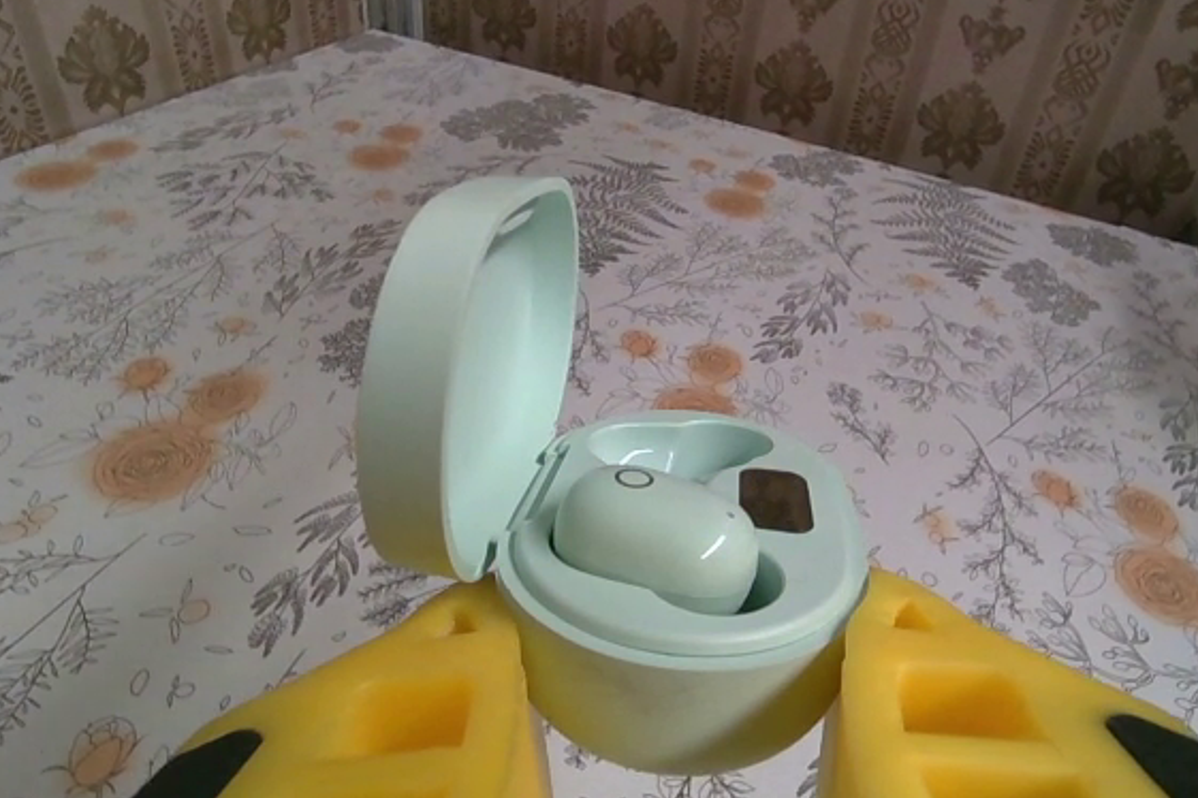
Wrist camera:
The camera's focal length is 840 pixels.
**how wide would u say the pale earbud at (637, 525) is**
roughly 12 mm

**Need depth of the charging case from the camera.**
roughly 73 mm

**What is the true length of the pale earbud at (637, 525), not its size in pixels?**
roughly 20 mm

